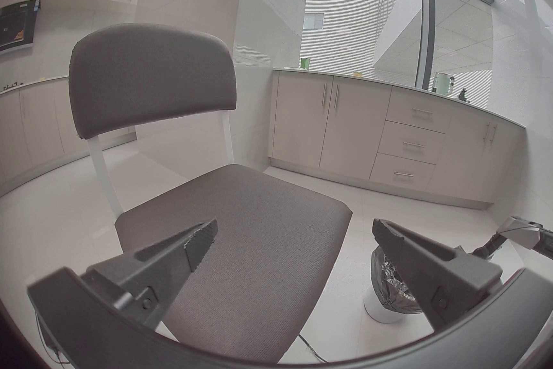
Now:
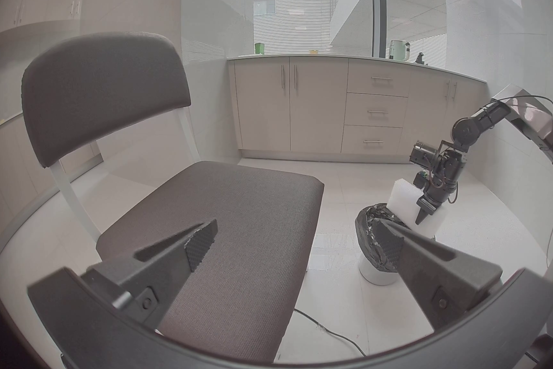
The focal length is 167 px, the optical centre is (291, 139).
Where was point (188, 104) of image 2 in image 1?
[233, 108]
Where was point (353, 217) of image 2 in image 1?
[370, 248]
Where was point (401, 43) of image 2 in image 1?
[446, 77]
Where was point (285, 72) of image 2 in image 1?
[327, 90]
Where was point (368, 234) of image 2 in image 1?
[383, 270]
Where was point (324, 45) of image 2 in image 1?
[367, 68]
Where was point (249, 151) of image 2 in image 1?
[278, 161]
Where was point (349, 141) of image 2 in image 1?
[379, 170]
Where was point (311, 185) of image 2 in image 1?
[340, 211]
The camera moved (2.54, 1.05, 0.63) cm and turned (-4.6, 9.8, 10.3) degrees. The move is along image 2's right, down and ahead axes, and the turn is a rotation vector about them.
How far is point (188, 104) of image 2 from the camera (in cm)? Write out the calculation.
Match in image 1: (233, 108)
Lens distortion: too large to triangulate
Estimated depth ≈ 41.5 cm
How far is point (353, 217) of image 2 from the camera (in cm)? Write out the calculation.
Match in image 1: (370, 248)
Lens distortion: too large to triangulate
Estimated depth ≈ 79.0 cm
